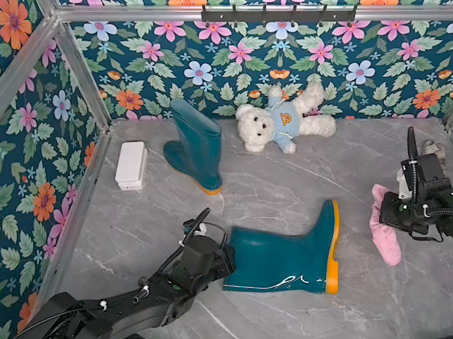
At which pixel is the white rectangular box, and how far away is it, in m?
(131, 166), 1.049 m
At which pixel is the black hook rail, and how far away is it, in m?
(234, 16), 0.936 m
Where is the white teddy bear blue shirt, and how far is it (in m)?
(284, 118), 1.123 m
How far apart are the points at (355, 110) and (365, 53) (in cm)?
22.7
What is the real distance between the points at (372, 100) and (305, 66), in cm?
26.7
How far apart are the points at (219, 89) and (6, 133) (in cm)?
59.0
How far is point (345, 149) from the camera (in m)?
1.144
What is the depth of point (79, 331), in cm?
47.5
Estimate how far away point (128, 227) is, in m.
0.986
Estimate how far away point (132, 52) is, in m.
1.053
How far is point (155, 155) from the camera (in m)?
1.131
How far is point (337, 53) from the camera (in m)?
1.068
